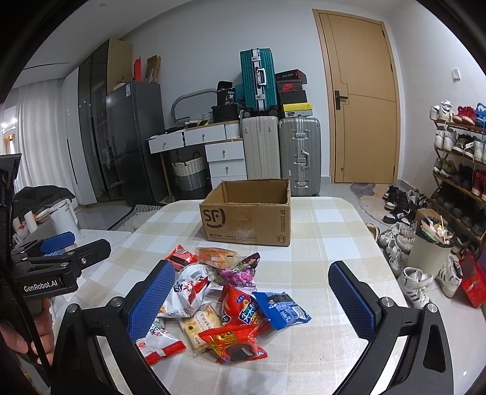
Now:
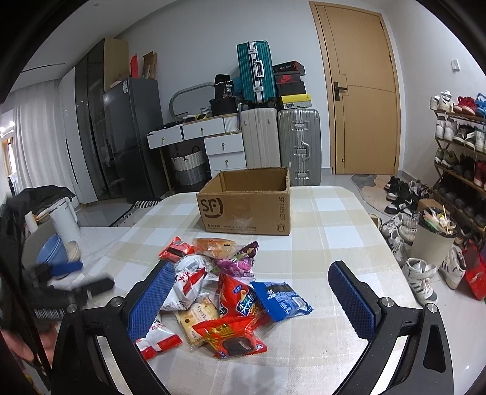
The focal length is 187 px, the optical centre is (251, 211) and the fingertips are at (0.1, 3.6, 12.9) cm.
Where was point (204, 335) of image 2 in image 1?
[209, 342]
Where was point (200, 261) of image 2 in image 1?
[203, 270]
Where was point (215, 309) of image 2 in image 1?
[217, 317]
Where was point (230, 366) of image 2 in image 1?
[232, 371]
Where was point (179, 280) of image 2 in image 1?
[184, 289]
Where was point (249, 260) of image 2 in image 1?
[251, 271]
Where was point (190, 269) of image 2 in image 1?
[193, 278]
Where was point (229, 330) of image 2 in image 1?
[233, 337]
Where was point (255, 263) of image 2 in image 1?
[256, 274]
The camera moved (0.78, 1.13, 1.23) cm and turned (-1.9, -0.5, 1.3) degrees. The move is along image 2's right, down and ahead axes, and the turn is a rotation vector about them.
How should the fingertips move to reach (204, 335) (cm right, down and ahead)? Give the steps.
In image 1: (209, 342)
Lens distortion: too large to triangulate
Depth by eye ≈ 16.8 cm
Right of the camera ≈ -5.2 cm
Down from the camera ≈ 13.6 cm
Offset = (right, down, depth) − fingertips = (-5.2, 13.6, 16.8) − (0.1, 3.6, 12.9) = (-5.3, 10.0, 3.9) cm
Would closing now pinch that exact spot? no
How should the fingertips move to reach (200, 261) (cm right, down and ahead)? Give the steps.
In image 1: (203, 270)
Lens distortion: small
Corrected for the turn = (203, 270) rotated by (1.9, 0.5, -1.3) degrees = (206, 264)
Parallax in x = 206 − 200 = 6 px, too small to triangulate
Depth by eye ≈ 31.8 cm
Right of the camera ≈ -9.1 cm
Down from the camera ≈ 9.0 cm
Offset = (right, down, depth) − fingertips = (-9.1, 9.0, 31.8) − (0.1, 3.6, 12.9) = (-9.2, 5.4, 18.9) cm
Would closing now pinch that exact spot? no
